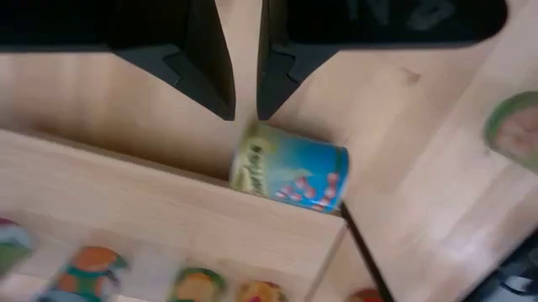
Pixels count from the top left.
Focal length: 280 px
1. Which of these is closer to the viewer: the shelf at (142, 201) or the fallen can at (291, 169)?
The fallen can.
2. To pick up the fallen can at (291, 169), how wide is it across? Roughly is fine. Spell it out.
Six centimetres.
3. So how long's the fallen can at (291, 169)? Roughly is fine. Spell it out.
Ten centimetres.
